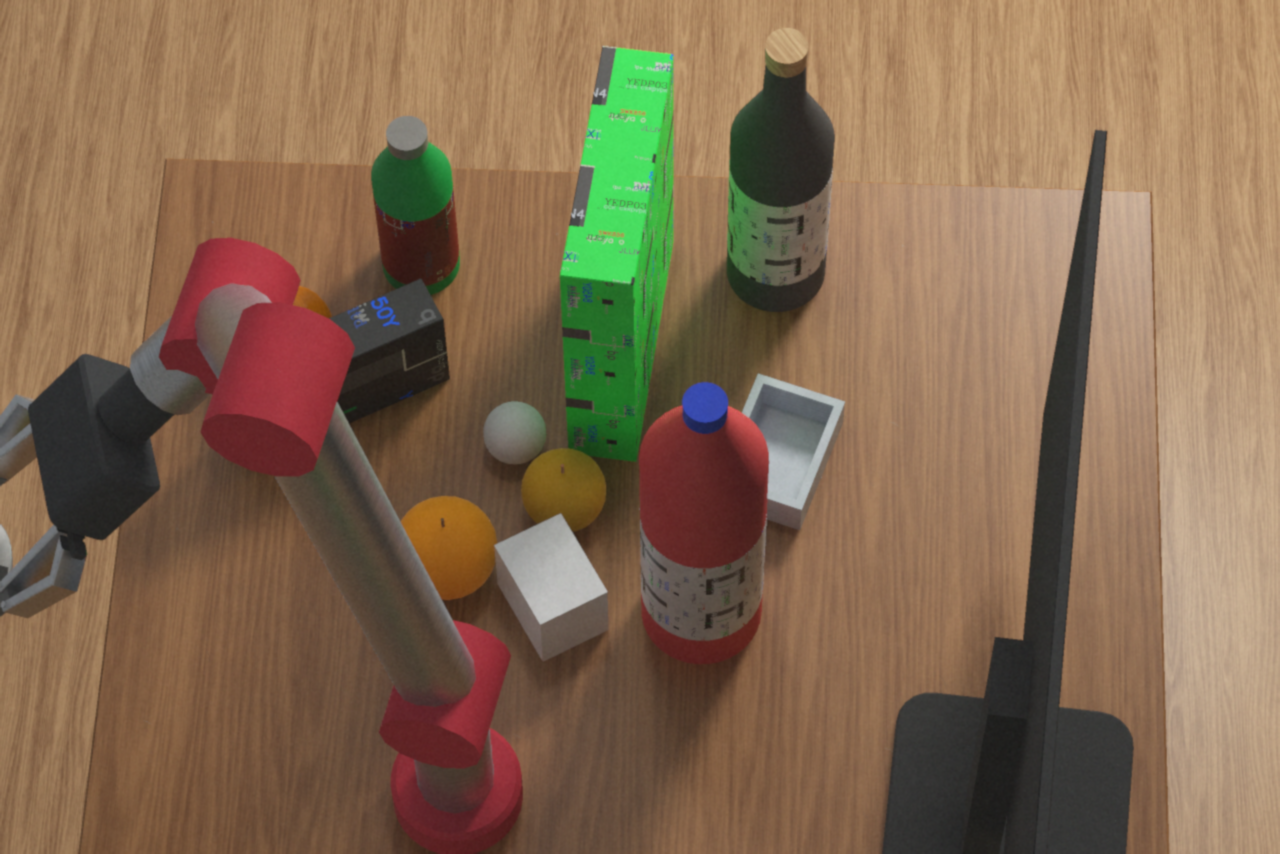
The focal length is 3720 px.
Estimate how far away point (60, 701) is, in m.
3.45
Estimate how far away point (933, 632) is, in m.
2.70
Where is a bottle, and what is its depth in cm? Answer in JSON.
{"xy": [415, 208], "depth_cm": 273.3}
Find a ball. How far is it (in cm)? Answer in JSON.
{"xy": [514, 432], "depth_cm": 273.5}
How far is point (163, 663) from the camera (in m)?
2.70
